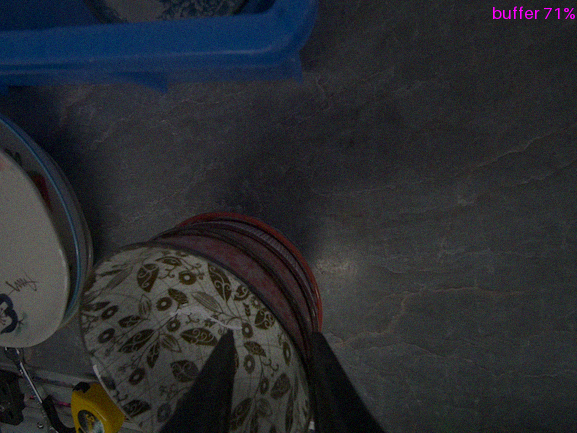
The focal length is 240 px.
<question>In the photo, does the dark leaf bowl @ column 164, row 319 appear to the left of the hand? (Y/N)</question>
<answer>Y</answer>
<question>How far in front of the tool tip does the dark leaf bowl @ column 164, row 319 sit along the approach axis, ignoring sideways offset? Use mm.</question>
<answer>45</answer>
